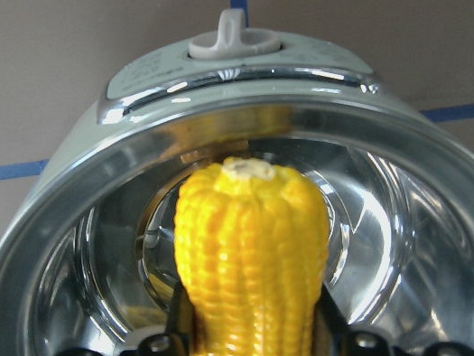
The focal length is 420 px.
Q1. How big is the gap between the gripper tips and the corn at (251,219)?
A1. 5.0 centimeters in a straight line.

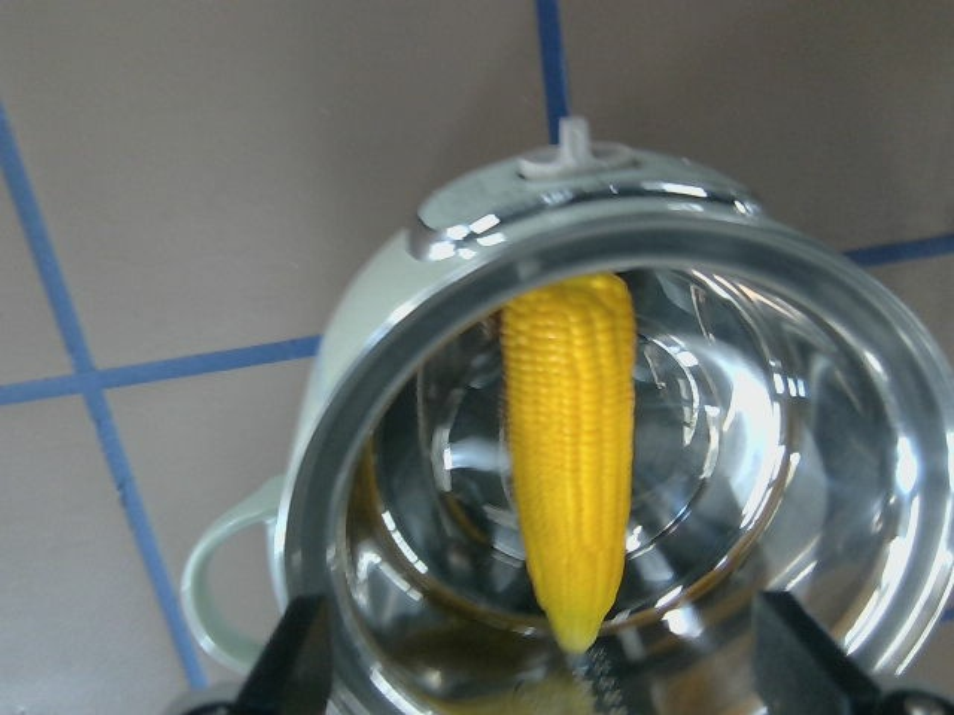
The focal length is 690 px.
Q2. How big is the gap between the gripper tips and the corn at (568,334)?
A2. 10.4 centimeters in a straight line.

